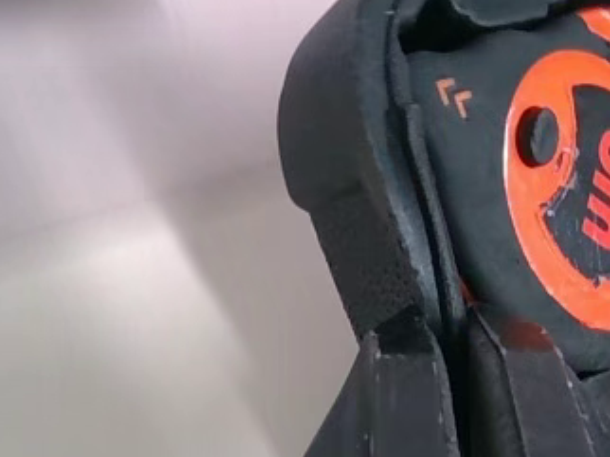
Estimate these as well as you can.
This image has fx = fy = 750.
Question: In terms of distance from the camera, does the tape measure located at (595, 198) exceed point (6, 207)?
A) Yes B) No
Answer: B) No

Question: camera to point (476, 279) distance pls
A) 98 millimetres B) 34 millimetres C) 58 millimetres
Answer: A) 98 millimetres

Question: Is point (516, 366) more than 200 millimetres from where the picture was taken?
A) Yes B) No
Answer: B) No

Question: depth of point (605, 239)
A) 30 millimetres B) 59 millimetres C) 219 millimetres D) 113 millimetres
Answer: D) 113 millimetres

